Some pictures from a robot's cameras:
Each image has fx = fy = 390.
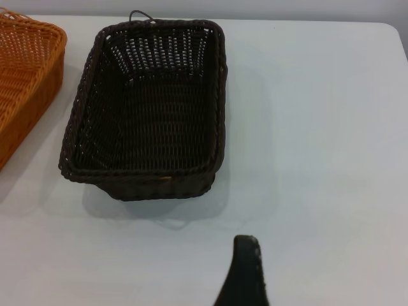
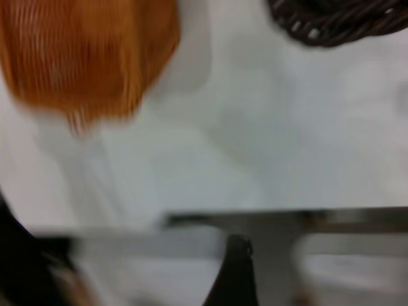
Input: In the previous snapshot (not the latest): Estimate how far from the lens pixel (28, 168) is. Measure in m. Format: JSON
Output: {"value_m": 0.555}
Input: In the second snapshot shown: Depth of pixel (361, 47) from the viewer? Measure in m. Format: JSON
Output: {"value_m": 0.274}
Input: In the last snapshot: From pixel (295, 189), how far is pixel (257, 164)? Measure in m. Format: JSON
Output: {"value_m": 0.043}
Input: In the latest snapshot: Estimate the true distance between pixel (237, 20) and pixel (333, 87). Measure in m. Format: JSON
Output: {"value_m": 0.096}
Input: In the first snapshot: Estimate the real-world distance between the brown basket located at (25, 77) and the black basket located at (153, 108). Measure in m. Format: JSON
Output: {"value_m": 0.240}
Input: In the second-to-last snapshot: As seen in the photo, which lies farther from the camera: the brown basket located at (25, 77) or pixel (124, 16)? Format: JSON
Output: {"value": "pixel (124, 16)"}
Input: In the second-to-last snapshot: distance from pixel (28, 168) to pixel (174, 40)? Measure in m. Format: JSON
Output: {"value_m": 0.291}
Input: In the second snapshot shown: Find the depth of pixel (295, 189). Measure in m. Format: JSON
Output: {"value_m": 0.351}
